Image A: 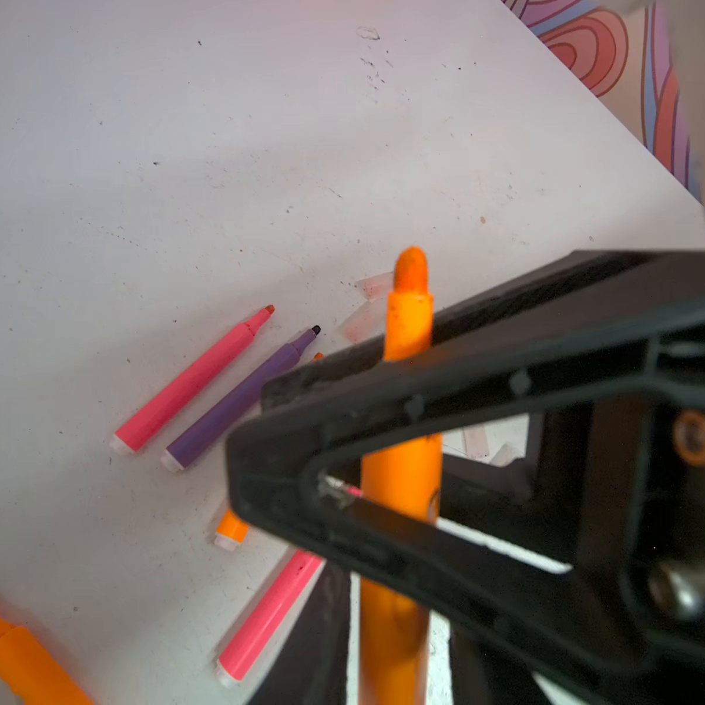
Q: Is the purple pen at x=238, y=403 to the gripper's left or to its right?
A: left
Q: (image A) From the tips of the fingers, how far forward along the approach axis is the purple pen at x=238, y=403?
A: 14.5 cm
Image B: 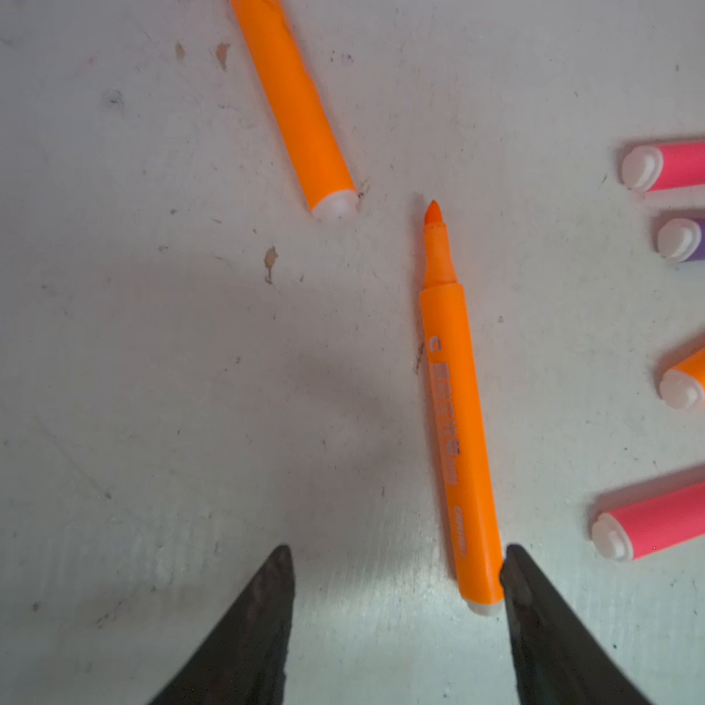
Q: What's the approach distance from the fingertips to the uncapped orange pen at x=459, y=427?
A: 3.8 cm
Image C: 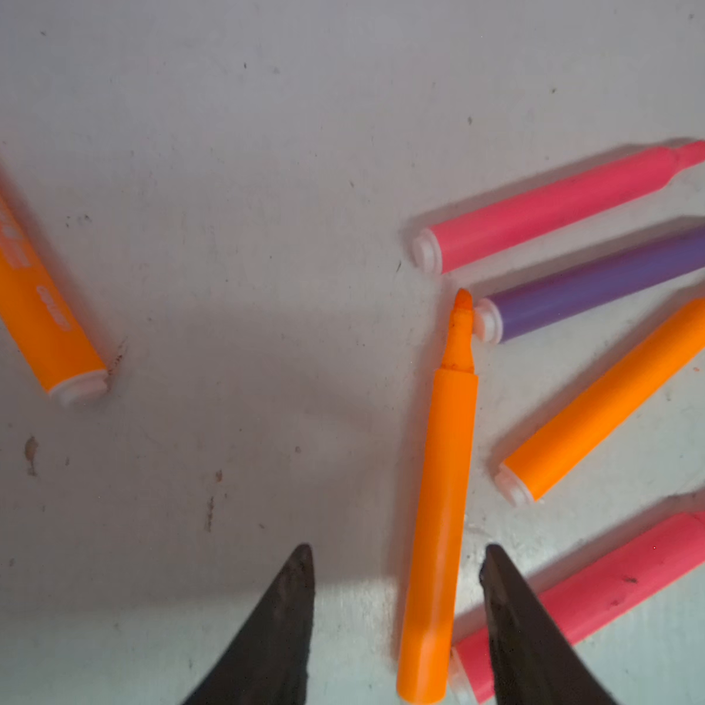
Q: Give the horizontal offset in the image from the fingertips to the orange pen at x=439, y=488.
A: 1.4 cm right
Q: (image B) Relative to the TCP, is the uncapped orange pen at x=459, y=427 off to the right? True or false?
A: true
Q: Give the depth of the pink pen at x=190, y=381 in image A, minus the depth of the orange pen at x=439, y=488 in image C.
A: 12.0 cm
